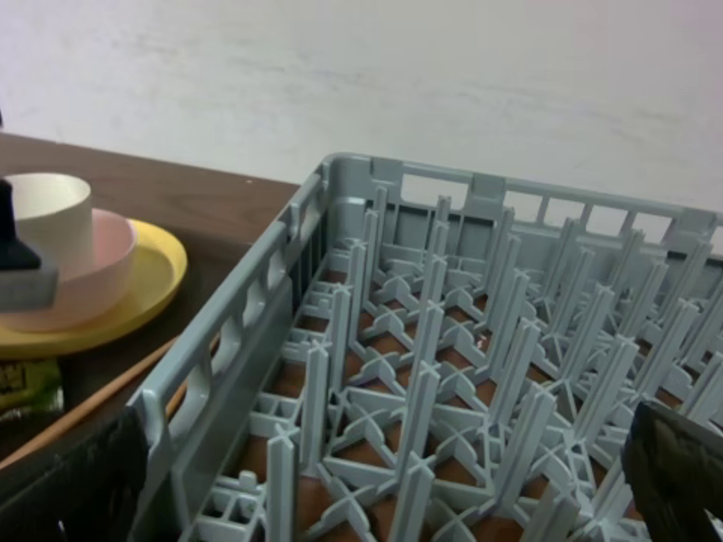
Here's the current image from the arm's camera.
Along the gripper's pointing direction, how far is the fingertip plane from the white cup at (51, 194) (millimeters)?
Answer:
261
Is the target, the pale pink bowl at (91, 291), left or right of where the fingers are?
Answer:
left
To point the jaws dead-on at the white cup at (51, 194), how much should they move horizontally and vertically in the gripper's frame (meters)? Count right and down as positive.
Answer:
(-0.232, 0.024)
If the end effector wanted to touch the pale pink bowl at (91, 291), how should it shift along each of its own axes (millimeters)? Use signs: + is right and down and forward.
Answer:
(-199, 83, 226)
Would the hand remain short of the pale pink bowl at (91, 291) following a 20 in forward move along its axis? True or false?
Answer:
False
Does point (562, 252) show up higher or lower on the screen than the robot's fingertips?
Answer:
Higher
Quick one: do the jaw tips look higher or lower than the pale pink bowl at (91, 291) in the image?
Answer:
Lower
